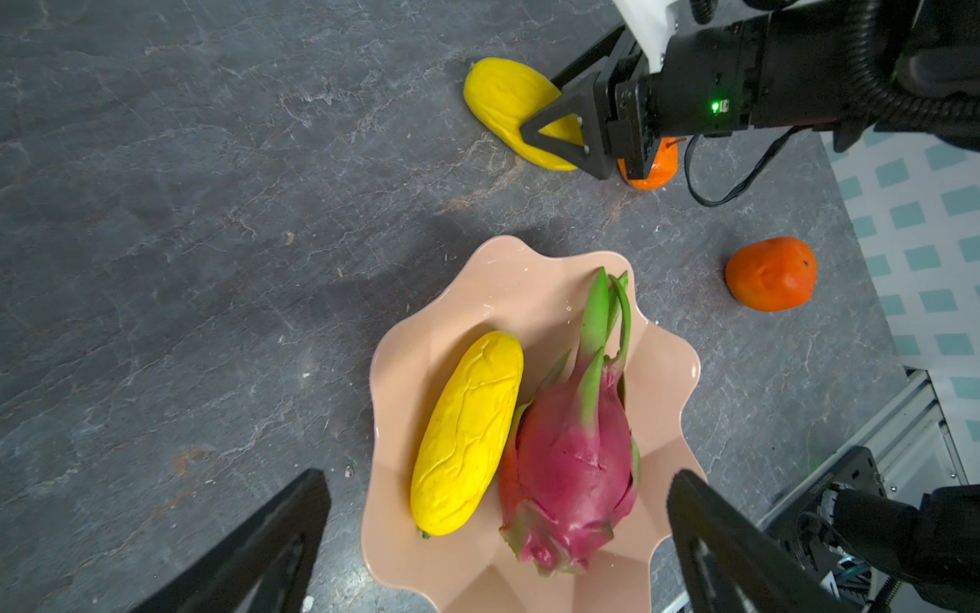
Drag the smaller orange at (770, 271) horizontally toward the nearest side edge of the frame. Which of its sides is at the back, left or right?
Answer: left
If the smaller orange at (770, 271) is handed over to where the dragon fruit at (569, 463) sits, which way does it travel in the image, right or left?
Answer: left
